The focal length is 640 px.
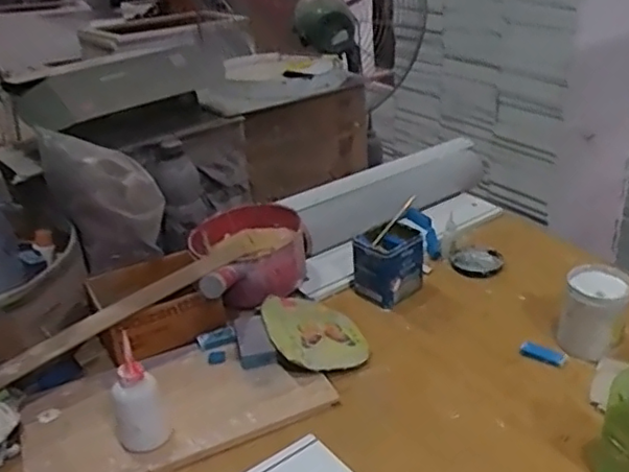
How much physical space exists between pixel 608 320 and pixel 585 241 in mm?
1418

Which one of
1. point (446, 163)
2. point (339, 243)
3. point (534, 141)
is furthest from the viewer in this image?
point (534, 141)

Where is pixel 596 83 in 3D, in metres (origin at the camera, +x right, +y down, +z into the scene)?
(0.885, -0.482, 1.939)

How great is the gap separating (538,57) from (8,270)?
5.231 feet

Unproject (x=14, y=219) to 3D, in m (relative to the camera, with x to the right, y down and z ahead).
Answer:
(-0.518, -0.027, 1.193)

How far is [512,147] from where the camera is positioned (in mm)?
2202

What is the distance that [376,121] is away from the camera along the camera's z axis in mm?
2394

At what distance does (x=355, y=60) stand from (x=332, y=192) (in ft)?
2.13

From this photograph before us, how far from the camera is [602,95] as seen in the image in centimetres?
195.5

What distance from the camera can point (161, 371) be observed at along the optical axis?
1.02 m

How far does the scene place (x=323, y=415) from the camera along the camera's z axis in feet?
2.96

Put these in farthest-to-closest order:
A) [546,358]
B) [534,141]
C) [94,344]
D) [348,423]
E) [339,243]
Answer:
1. [534,141]
2. [339,243]
3. [94,344]
4. [546,358]
5. [348,423]

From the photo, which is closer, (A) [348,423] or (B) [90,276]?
(A) [348,423]

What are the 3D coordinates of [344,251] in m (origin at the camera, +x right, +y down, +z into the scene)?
(0.065, 0.031, 1.320)

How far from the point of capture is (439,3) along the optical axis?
83.70 inches

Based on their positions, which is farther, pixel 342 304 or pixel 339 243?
pixel 339 243

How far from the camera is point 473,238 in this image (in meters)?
1.30

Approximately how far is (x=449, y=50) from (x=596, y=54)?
49.5 centimetres

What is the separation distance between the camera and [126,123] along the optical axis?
118.6 centimetres

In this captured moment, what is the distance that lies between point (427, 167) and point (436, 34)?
86.4cm

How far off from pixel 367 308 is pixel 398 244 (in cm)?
12.7

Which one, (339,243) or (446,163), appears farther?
(446,163)

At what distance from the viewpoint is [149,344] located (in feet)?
3.44
